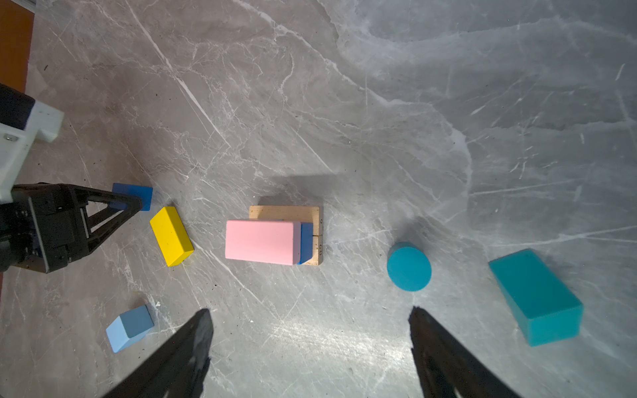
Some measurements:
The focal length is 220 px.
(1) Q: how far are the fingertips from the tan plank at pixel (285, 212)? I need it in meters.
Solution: 0.127 meters.
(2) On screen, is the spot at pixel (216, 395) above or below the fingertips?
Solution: Below.
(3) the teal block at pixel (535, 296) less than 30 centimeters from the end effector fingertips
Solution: Yes.
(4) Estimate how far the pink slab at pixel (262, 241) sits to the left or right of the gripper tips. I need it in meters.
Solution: Left 0.036 meters.
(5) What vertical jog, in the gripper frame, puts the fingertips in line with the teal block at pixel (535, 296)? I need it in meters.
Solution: Down 0.033 meters.
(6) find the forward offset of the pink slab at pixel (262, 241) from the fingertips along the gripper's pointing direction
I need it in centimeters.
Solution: 7.5 centimeters.
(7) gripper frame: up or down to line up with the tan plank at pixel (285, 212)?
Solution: Down.
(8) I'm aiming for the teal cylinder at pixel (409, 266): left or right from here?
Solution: Right.
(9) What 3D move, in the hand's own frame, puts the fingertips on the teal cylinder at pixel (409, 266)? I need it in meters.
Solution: Right 0.072 meters, down 0.029 meters, forward 0.060 meters.
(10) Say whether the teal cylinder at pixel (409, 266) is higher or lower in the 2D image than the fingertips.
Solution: Higher.
